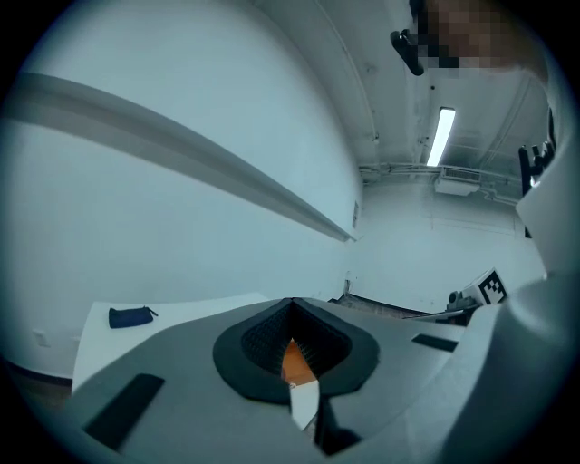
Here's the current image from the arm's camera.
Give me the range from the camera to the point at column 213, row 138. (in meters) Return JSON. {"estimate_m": 0.516}
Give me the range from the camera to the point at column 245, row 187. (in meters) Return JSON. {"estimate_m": 0.879}
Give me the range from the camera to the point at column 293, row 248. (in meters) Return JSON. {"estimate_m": 1.396}
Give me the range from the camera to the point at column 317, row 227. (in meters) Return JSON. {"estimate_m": 1.770}
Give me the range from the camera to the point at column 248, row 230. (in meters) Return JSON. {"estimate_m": 0.947}
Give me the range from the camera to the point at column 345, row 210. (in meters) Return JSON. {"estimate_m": 2.194}
